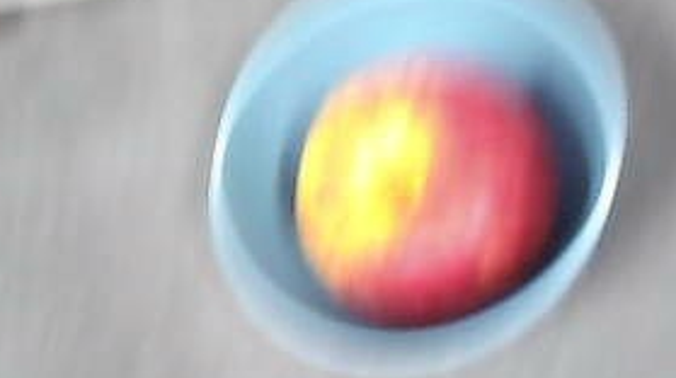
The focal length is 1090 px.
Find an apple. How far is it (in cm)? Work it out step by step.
Position in the image: (425, 204)
Endpoints: (426, 59), (426, 323)
Span in the image = 323 - 59 = 264 px
True span ≈ 7.4 cm
Depth = focal length * true span / span in the image = 1090 * 7.4 / 264 = 30.6 cm
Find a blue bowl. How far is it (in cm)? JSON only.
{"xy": [495, 8], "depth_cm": 32.2}
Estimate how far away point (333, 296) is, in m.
0.333
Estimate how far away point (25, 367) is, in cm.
41.2
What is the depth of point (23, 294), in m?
0.420
